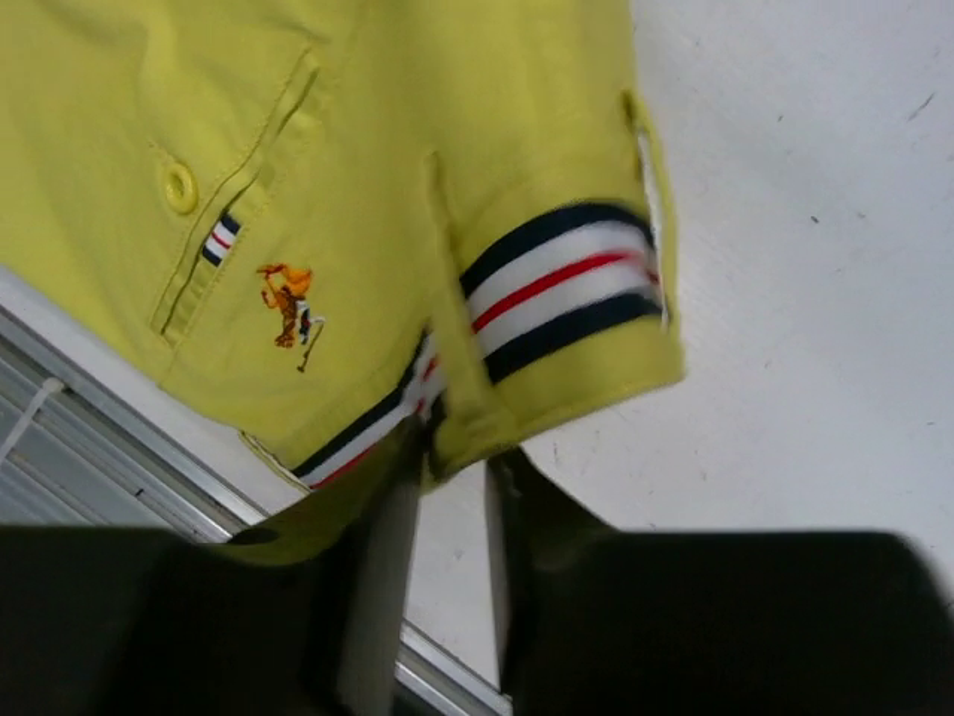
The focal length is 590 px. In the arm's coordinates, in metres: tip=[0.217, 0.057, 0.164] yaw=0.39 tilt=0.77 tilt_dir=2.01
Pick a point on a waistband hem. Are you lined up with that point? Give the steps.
Waistband hem: at (559, 285)
Where the gripper would land, going straight down: (481, 365)
Gap right in the image ≈ 0.027 m
Gap up in the image ≈ 0.037 m
Image right, in the arm's axes = (cos(yaw), sin(yaw)) = (cos(0.39), sin(0.39)) = (0.925, 0.380)
Image up, in the arm's axes = (-sin(yaw), cos(yaw)) = (-0.380, 0.925)
Move = gap right * image right + gap up * image up = 0.027 * (0.925, 0.380) + 0.037 * (-0.380, 0.925) = (0.011, 0.044) m
Goal = tip + move = (0.217, 0.057) + (0.011, 0.044) = (0.228, 0.101) m
Length of the move = sqrt(0.011^2 + 0.044^2) = 0.045 m
Lined up (within 0.02 m)? 0.045 >= 0.02, so no
